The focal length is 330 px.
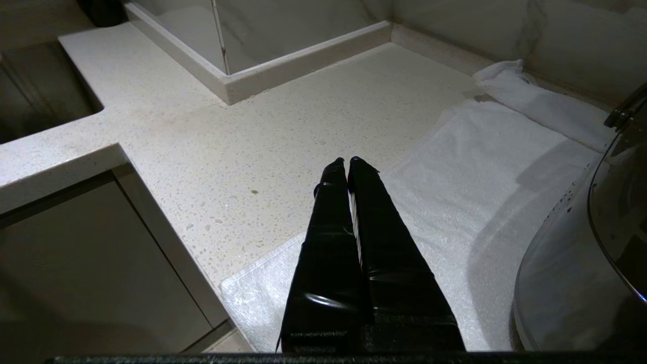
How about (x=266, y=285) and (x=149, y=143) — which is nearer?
(x=266, y=285)

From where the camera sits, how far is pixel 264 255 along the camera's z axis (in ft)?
1.14

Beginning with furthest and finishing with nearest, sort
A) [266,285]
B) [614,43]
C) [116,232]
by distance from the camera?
1. [116,232]
2. [614,43]
3. [266,285]

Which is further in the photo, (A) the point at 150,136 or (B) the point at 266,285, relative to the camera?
(A) the point at 150,136

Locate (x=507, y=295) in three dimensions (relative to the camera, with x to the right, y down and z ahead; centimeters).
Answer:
(17.5, 10.6, 31.4)

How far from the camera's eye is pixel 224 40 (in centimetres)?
49.2

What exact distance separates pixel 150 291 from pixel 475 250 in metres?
0.67

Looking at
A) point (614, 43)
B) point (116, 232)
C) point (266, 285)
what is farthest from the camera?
point (116, 232)

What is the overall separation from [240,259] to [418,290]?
0.958 feet

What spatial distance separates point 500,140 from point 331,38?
0.36m

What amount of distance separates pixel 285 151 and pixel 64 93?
0.69 m

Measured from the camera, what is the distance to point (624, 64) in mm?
458

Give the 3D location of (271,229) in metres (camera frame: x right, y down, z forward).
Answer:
(-0.061, 0.051, 0.371)

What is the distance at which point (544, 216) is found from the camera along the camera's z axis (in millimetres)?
379

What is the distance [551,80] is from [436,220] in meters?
0.36

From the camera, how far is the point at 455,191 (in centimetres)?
40.5

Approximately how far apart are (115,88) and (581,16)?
74.8 centimetres

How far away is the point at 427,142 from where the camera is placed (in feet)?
1.53

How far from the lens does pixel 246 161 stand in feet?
1.47

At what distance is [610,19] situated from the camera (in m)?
0.45

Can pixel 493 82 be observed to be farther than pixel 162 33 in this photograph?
No

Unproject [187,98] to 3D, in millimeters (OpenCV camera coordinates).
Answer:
(-235, -147, 557)

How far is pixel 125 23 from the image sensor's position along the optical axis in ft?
2.51
